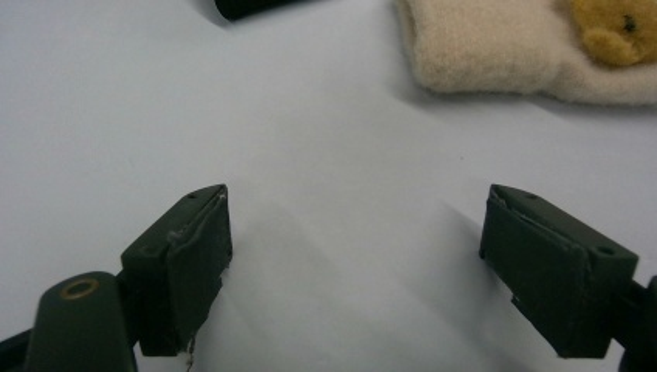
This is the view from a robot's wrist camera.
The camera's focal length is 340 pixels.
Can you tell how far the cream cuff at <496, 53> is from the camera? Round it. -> 12 cm
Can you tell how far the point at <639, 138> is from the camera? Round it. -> 12 cm
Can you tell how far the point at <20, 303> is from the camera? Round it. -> 10 cm
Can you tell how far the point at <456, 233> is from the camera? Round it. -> 11 cm
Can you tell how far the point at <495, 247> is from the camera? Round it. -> 8 cm
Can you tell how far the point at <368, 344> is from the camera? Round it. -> 9 cm
